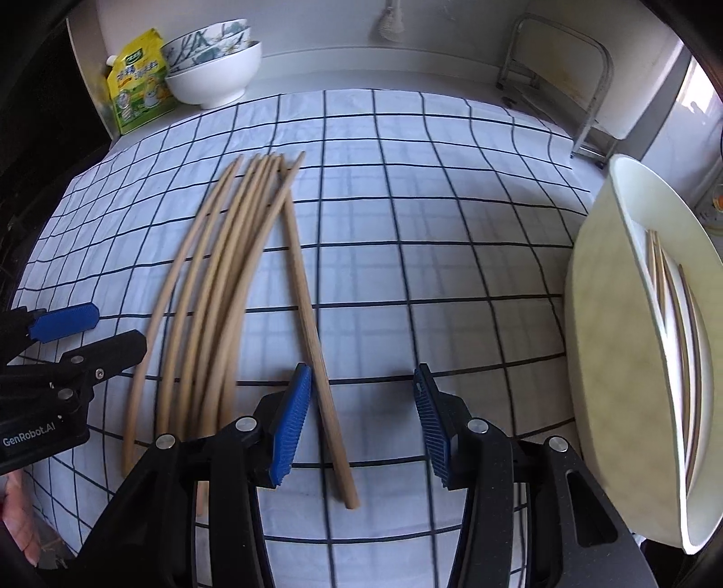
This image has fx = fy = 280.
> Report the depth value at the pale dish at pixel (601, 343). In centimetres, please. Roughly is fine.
9 cm.
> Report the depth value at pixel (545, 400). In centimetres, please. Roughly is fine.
12 cm.
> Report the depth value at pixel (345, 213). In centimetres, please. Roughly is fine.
17 cm.
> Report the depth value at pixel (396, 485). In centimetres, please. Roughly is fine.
11 cm.
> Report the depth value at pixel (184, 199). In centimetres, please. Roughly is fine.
18 cm.
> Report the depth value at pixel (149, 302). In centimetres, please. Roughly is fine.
14 cm.
